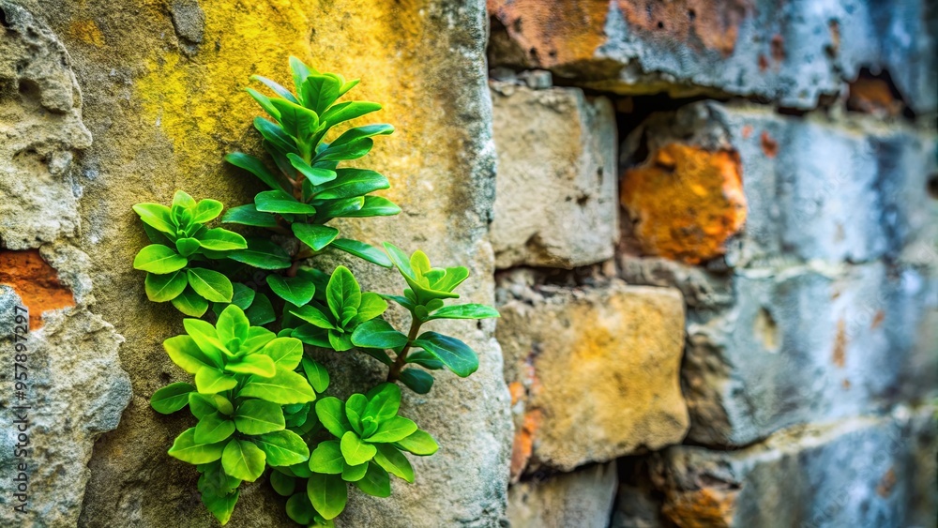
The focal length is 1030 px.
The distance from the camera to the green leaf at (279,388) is 17 in.
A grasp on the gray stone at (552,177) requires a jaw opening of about 3 in.
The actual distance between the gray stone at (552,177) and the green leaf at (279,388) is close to 10 in.
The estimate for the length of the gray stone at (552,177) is 4 in.
